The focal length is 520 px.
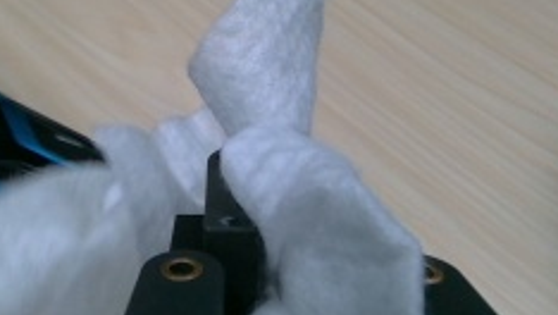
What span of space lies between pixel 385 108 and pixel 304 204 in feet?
0.583

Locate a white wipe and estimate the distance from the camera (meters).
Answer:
(287, 220), 0.081 meters

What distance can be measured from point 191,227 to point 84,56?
0.168 m

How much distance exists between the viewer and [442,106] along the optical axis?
26.0 centimetres

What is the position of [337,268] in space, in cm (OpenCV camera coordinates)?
(0.8, 1.5, 7.3)

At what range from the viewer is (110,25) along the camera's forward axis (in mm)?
244

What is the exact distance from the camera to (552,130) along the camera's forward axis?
266mm

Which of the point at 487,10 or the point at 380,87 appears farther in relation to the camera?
the point at 487,10

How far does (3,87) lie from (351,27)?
0.583 feet

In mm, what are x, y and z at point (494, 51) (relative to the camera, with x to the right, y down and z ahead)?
(117, -59, 299)

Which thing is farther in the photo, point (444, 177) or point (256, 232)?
point (444, 177)

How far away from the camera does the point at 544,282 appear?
0.209 metres

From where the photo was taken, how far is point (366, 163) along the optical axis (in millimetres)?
226

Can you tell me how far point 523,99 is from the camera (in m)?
0.277

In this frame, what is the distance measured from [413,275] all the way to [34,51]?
21.0 cm

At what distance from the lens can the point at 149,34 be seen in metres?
0.246

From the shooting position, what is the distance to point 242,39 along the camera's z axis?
0.360 feet

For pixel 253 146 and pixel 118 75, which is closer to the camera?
pixel 253 146
